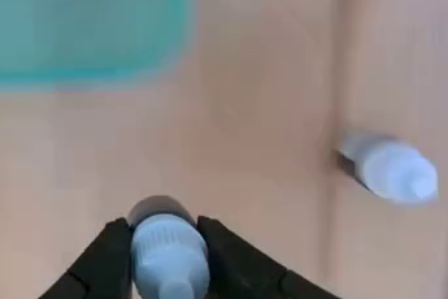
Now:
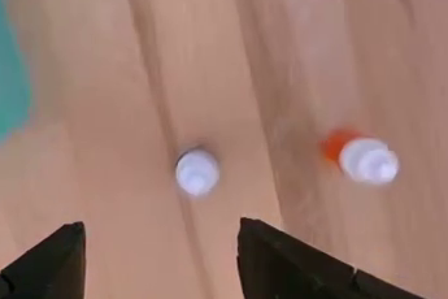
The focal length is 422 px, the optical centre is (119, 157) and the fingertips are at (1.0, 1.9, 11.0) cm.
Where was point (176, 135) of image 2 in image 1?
[345, 115]
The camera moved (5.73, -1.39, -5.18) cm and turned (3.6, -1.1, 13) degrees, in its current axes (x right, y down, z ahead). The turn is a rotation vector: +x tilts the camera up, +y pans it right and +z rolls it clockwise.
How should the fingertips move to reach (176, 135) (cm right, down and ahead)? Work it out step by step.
In image 1: (345, 115)
Lens distortion: small
Without the rotation = (345, 115) rotated by (-3.6, 1.1, -13) degrees = (341, 90)
Disparity in x = 341 - 176 = 165 px
Pixels from centre = 341 - 119 = 222 px
Depth = (focal length * move right - pixels from centre * move ahead) / disparity = (422 * 5.73 - 222 * (-5.18)) / 165 = (2418.06 - (-1149.96)) / 165 = 3568.02 / 165 = 21.6 cm
Right of the camera = (x - centre x) * depth / focal length = (176 - 119) * 21.6 / 422 = 2.9 cm
Down from the camera = (y - centre y) * depth / focal length = (135 - 157) * 21.6 / 422 = -1.1 cm
From the fingertips = (right, down, depth) - fingertips = (2.9, -1.1, 21.6) - (1.0, 1.9, 11.0) = (1.9, -3.0, 10.6) cm
Between the fingers? no
